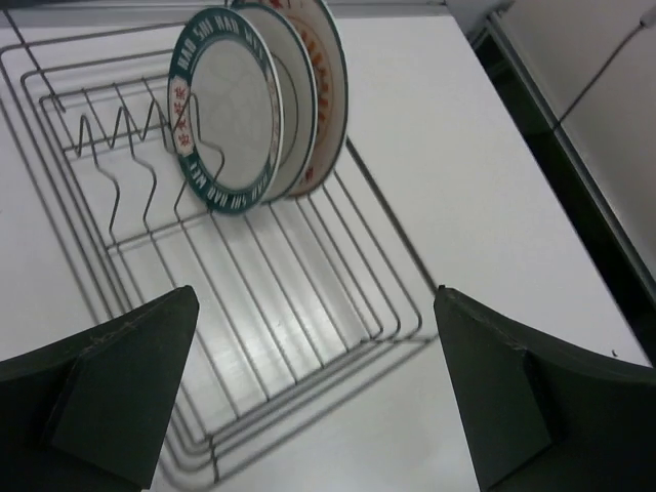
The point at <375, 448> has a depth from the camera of 40 centimeters.
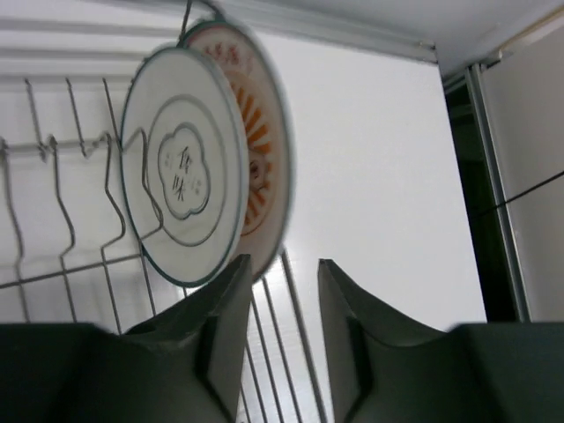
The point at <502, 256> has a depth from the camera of 70 centimeters.
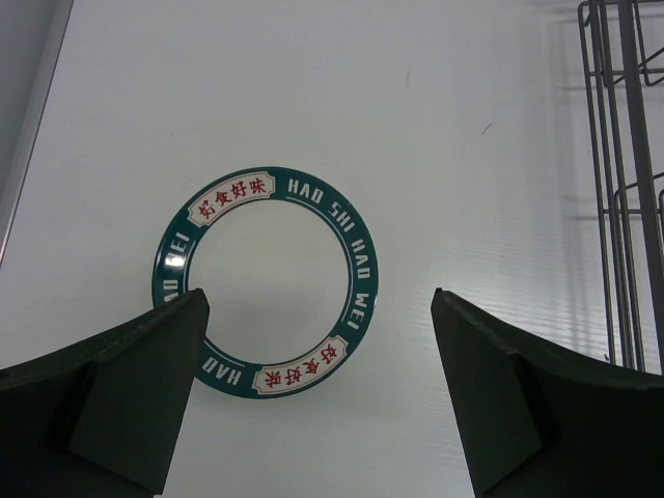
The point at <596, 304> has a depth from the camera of 30 centimeters.
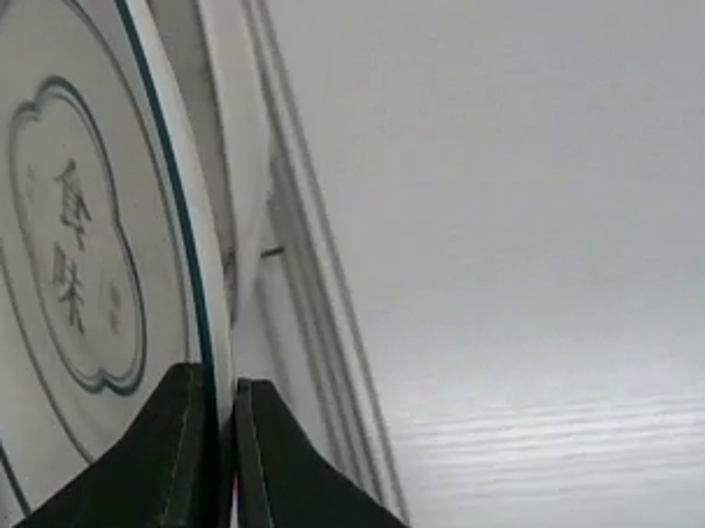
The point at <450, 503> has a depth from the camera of 45 centimeters.
